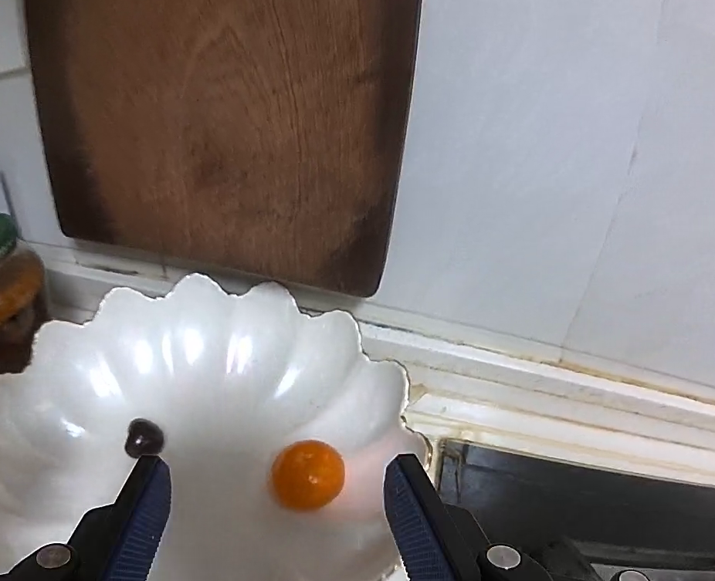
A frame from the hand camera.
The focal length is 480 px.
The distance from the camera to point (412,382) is 38.4 centimeters.
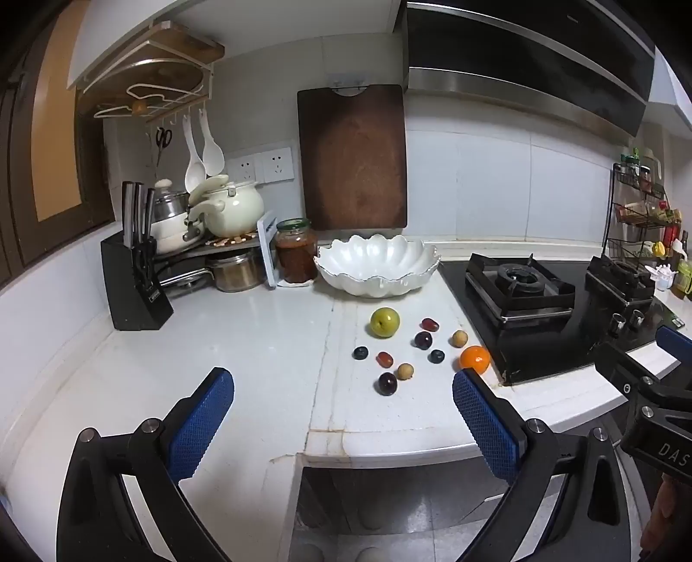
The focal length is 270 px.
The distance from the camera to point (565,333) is 36.4 centimeters.
